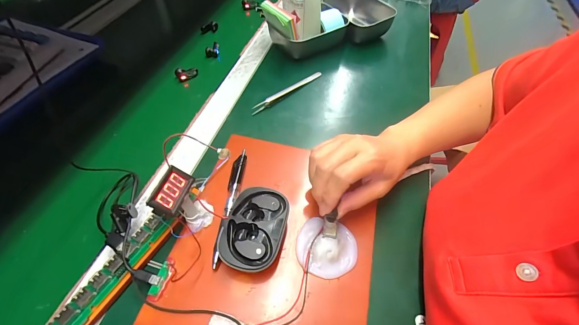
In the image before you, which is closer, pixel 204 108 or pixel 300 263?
pixel 300 263

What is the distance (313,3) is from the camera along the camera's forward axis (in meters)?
0.462

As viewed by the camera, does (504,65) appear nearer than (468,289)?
No

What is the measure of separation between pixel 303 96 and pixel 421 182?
21.8cm

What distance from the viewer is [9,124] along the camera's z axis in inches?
15.61

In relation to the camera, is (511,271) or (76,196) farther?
(76,196)

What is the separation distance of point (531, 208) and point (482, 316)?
0.086m

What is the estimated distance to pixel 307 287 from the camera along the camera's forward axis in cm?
27.6

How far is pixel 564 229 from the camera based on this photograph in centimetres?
18.6

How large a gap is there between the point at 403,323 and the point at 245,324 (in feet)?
0.493

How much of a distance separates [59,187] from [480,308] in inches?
17.33

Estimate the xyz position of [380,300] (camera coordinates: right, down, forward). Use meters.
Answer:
(0.092, 0.139, 0.286)

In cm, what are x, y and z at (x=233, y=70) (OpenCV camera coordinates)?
(-9.9, -16.2, 50.5)

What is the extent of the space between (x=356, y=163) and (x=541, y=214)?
0.138 metres

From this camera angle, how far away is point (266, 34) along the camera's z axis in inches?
22.55

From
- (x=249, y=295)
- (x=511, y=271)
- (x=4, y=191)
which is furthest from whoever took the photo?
(x=4, y=191)

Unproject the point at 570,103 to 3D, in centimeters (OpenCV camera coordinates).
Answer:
(20.7, -4.4, 21.0)

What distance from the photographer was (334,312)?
26.6 cm

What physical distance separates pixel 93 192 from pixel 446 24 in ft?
5.204

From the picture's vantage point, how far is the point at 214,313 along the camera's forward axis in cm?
25.8

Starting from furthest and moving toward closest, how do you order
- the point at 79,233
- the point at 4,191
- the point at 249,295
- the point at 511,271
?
the point at 4,191
the point at 79,233
the point at 249,295
the point at 511,271

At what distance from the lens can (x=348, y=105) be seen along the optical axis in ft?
1.509

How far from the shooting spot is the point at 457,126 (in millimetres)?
350
